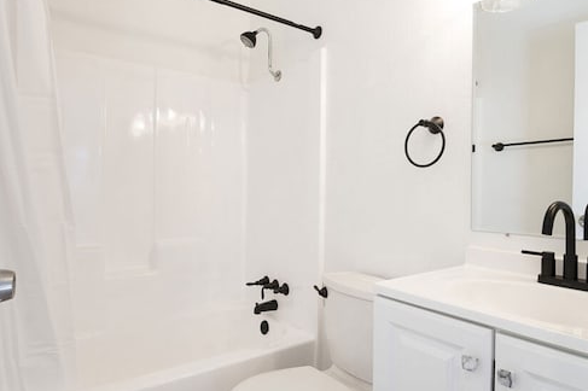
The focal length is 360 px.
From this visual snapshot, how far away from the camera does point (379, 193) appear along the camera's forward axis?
5.33 ft

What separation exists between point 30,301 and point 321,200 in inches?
52.5

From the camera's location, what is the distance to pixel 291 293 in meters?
2.12

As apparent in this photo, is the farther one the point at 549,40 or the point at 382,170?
the point at 382,170

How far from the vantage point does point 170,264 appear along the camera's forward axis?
233 cm

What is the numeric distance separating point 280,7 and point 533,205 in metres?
1.88

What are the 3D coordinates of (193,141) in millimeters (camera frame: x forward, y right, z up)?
(2422, -679, 364)

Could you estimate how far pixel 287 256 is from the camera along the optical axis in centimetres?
218

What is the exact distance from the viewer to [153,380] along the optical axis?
1.44 meters

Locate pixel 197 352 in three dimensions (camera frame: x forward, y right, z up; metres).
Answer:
(2.29, -0.61, -1.00)

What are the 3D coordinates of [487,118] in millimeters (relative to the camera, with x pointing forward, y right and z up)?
(1287, 686, 273)

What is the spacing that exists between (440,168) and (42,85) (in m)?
1.59

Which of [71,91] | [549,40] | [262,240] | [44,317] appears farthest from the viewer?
[262,240]

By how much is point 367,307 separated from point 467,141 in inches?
28.5

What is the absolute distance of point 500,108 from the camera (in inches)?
49.9

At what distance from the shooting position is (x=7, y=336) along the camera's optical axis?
1308 mm

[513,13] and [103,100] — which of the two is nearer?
[513,13]

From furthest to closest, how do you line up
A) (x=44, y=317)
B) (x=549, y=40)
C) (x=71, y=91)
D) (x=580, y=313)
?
(x=71, y=91) → (x=44, y=317) → (x=549, y=40) → (x=580, y=313)

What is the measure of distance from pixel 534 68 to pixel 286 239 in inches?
58.0

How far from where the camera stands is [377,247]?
1632mm

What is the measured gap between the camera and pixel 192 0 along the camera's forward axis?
2.44 m

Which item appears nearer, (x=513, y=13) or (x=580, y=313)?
(x=580, y=313)

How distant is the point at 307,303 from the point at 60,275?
119cm
